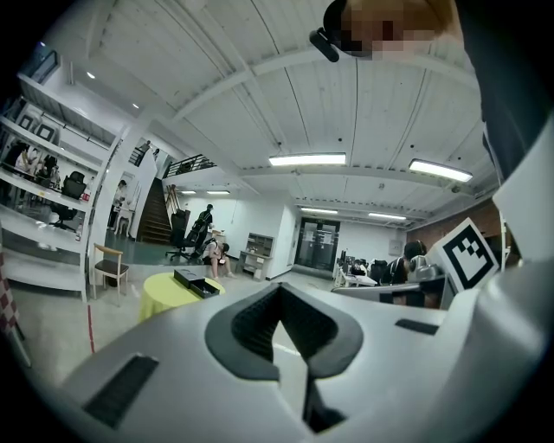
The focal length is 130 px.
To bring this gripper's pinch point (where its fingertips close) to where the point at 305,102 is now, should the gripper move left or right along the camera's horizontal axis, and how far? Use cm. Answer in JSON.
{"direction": "right", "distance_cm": 30.9}

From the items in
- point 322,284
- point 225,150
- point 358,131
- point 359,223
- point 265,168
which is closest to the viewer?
point 358,131

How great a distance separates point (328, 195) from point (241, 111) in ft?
10.01

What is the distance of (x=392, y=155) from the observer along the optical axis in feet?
4.97

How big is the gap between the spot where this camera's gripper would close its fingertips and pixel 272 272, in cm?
371.5

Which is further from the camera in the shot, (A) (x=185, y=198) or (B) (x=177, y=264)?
(A) (x=185, y=198)

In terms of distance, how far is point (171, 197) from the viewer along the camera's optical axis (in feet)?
13.53

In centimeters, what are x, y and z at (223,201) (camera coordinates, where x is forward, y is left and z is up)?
(467.7, 202.5, 72.8)

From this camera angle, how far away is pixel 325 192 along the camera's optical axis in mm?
3458

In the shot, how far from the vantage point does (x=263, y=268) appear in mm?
3335

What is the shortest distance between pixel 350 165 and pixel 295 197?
93.59 inches

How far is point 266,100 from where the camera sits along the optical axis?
3.792 feet

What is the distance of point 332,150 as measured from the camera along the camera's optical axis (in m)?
1.87

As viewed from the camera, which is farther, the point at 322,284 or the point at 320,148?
the point at 322,284

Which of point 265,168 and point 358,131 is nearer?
point 358,131

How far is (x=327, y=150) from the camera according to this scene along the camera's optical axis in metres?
1.88

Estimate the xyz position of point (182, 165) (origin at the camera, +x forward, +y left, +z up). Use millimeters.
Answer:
(4604, 4066, 2343)

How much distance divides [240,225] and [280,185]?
5.938 feet

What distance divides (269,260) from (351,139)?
10.602 ft

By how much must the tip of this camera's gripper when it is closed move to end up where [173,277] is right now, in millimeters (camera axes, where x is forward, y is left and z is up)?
(695, 812, -387)

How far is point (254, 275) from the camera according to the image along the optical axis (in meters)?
3.26

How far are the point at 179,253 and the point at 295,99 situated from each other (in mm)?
3314

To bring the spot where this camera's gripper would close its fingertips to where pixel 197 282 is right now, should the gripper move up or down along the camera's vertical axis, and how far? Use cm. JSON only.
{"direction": "down", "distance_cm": 40.4}

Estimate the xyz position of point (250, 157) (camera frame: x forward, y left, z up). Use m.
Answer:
(2.520, 0.559, 1.318)

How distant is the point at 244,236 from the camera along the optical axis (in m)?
4.00

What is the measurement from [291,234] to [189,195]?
488.2cm

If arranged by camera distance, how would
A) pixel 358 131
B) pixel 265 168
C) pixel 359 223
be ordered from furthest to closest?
1. pixel 359 223
2. pixel 265 168
3. pixel 358 131
